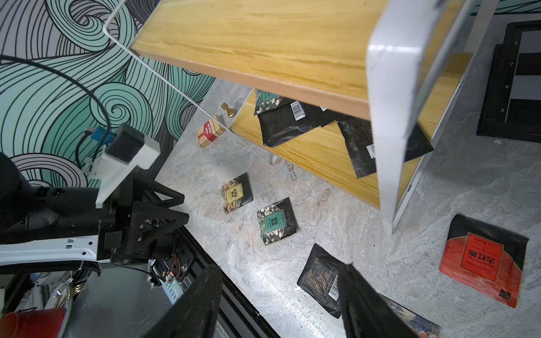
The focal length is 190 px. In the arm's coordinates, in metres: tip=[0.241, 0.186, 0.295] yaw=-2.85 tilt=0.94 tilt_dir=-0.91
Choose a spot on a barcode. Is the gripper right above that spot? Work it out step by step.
Barcode: at (299, 114)
Going straight down, the gripper lands at: (347, 257)
Offset right in the picture ≈ -0.024 m
Offset up in the picture ≈ 0.185 m
Picture right, in the arm's axes = (cos(yaw), sin(yaw)) = (cos(-2.85), sin(-2.85)) = (-0.958, -0.287)
Picture up, in the arm's axes = (-sin(yaw), cos(yaw)) = (0.287, -0.958)
Move = offset right * picture right + offset up * picture up = -0.024 * (-0.958, -0.287) + 0.185 * (0.287, -0.958) = (0.076, -0.170) m
Target = tip + move = (0.241, 0.186) + (0.076, -0.170) = (0.317, 0.016) m
Distance to move = sqrt(0.076^2 + (-0.170)^2) = 0.186 m
Lined up (within 0.02 m)? 0.186 >= 0.02, so no
